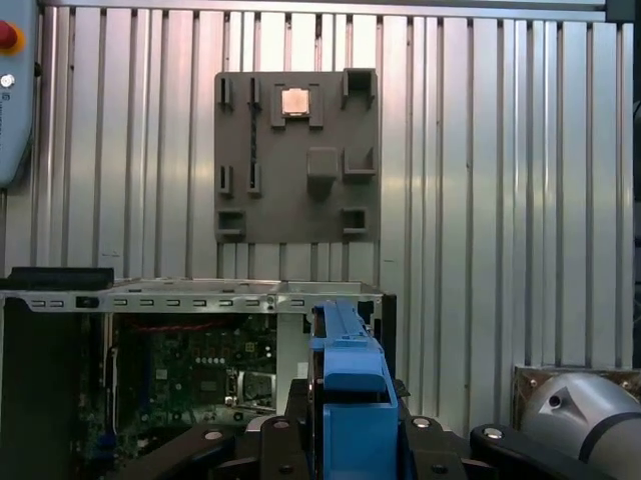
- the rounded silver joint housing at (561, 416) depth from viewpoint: 454 mm.
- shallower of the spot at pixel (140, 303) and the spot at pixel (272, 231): The spot at pixel (140, 303).
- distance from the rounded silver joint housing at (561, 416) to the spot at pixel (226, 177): 482 mm.
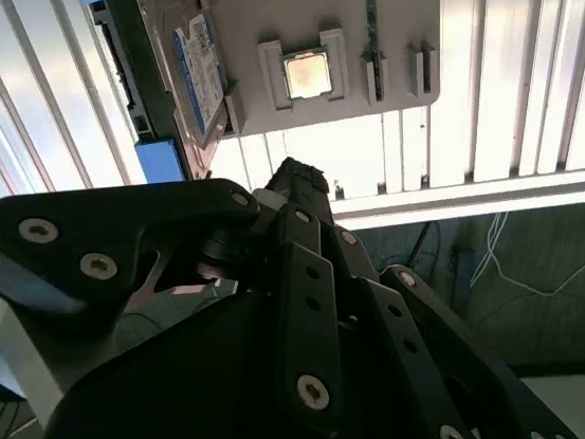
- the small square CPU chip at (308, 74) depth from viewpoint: 322 mm.
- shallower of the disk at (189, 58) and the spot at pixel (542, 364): The disk at (189, 58).
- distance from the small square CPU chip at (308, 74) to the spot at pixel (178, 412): 297 mm.
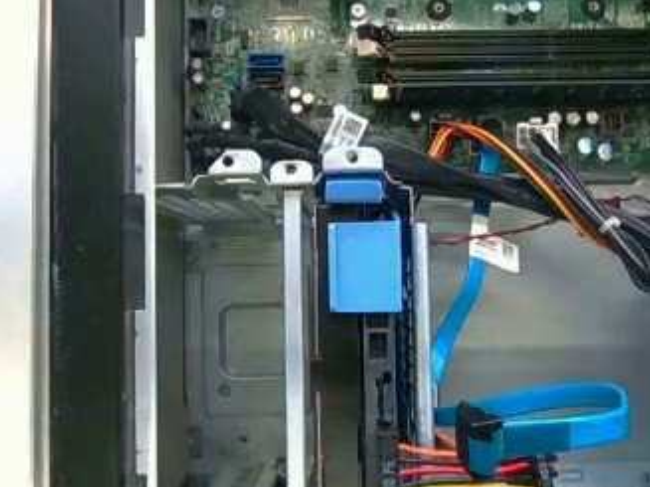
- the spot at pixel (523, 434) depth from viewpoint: 222 mm.
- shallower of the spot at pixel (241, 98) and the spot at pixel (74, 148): The spot at pixel (74, 148).
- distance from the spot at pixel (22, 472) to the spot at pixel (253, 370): 121 mm.
